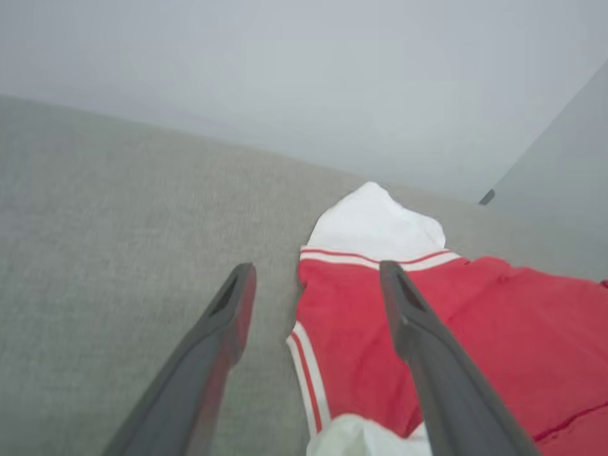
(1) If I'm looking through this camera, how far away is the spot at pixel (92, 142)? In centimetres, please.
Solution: 30.5 centimetres.
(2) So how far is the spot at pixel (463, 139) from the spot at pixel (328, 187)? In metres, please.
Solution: 0.375 metres.
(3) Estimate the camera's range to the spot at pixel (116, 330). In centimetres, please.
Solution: 19.3 centimetres.
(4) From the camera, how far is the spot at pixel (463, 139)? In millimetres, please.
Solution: 567 millimetres.
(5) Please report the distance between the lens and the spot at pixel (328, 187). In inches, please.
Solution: 13.7 inches.
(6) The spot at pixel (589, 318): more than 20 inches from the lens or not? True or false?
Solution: False.
